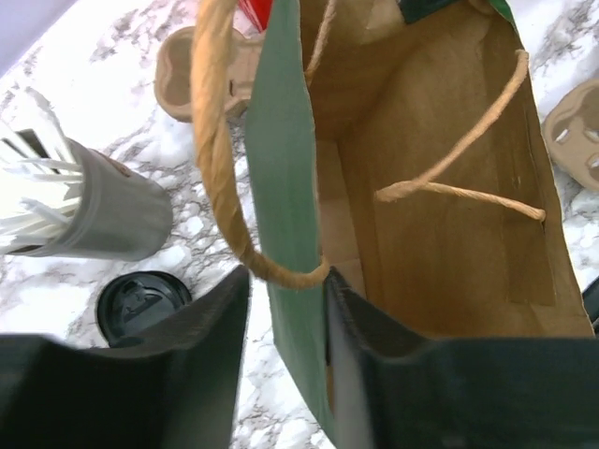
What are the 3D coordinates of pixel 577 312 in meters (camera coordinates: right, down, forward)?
(0.124, 0.038, 0.163)

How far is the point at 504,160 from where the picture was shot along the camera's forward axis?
0.19 meters

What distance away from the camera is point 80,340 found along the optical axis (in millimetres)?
439

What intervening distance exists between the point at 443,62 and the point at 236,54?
258 millimetres

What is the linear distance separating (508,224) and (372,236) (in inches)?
6.05

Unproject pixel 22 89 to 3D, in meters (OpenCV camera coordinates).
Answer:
(-0.379, -0.190, 0.493)

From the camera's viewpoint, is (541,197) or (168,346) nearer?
(168,346)

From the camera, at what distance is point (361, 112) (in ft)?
1.05

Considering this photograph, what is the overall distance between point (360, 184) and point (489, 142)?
0.523 feet

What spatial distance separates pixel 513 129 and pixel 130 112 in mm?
446

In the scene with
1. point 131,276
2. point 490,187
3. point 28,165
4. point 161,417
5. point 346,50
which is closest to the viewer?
point 161,417

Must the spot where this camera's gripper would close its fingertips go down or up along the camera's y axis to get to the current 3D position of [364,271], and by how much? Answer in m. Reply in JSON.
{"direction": "down", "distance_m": 0.025}

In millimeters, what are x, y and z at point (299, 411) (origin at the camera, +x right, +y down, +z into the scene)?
(-3, 200, 401)

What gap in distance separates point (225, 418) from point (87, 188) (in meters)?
0.26

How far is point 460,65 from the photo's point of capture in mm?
213

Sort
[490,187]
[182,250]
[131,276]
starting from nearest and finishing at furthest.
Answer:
[490,187], [131,276], [182,250]

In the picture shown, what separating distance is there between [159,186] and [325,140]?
20.8 cm

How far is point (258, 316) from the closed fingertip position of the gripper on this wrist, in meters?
0.28

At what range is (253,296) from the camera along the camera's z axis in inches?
16.61

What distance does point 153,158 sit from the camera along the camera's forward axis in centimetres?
45.7

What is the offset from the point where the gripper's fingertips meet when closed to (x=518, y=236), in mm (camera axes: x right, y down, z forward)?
(120, -15, 41)

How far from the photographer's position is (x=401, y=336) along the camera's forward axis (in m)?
0.08

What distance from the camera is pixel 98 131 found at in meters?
0.47

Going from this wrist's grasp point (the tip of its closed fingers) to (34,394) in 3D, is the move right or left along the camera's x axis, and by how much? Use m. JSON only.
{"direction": "left", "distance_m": 0.019}

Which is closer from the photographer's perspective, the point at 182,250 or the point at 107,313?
the point at 107,313

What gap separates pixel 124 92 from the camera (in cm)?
47.4
